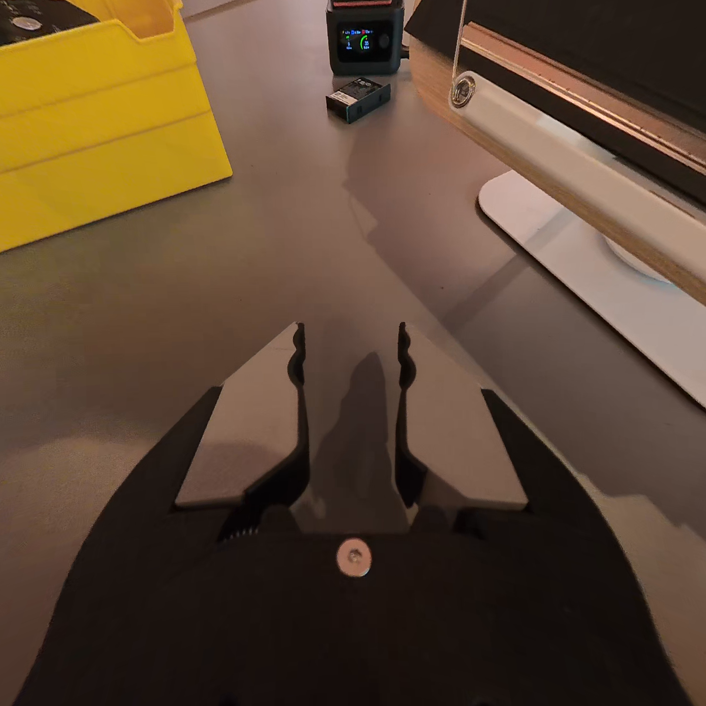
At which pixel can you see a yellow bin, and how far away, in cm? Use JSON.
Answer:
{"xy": [94, 113], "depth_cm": 18.6}

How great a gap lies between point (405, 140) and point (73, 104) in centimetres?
24.2

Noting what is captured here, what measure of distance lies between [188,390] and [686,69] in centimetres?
25.3

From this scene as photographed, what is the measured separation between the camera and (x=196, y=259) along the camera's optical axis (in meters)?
0.223

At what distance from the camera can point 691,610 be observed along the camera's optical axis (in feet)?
0.413

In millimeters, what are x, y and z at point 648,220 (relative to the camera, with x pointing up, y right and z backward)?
(45, 100, -101)

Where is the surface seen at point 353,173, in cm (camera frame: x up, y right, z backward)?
(15.6, 0.0, -25.9)

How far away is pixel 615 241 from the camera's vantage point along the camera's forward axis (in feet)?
0.405

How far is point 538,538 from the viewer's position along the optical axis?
5.6 cm

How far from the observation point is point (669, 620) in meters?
0.125

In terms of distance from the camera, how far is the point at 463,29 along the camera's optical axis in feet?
0.472

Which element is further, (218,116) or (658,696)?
(218,116)

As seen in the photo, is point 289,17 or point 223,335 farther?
point 289,17

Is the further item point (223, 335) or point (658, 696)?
point (223, 335)

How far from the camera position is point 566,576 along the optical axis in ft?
0.167

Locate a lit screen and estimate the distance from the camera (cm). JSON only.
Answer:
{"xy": [364, 40], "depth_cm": 30.0}

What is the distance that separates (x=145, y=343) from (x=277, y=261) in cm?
10.4

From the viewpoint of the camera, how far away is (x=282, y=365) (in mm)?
103

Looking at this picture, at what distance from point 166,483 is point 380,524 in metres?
0.111

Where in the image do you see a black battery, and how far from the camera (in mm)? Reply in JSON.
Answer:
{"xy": [359, 98], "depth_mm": 290}
